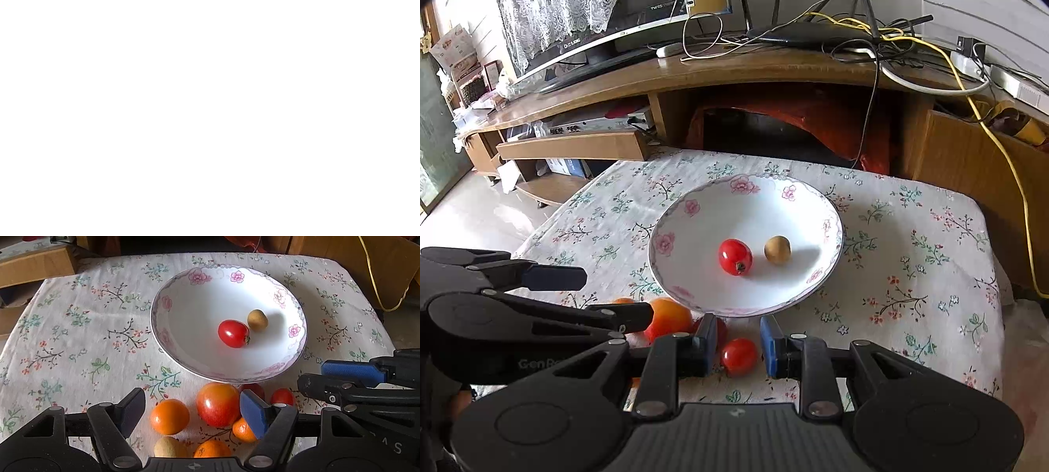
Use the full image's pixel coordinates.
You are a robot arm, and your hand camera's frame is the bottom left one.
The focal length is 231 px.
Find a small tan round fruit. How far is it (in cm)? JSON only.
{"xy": [257, 319], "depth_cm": 26.2}
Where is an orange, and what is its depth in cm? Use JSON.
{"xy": [169, 416], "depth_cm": 19.0}
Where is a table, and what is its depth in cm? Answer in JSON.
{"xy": [71, 330], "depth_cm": 27.4}
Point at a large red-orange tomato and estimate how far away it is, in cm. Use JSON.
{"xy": [218, 407], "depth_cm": 18.8}
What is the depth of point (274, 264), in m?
0.372
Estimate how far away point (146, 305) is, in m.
0.310
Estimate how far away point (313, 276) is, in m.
0.354
